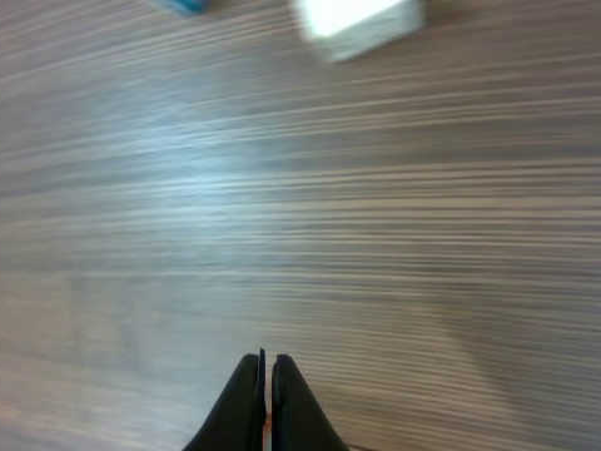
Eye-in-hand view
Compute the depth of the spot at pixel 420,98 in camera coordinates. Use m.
0.152 meters or so.
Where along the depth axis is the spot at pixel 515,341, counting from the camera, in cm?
Around 15.2 centimeters.
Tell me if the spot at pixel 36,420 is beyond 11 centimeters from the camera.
yes
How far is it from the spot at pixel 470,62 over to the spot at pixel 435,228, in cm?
roughly 6.0 centimeters
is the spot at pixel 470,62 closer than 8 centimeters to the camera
no
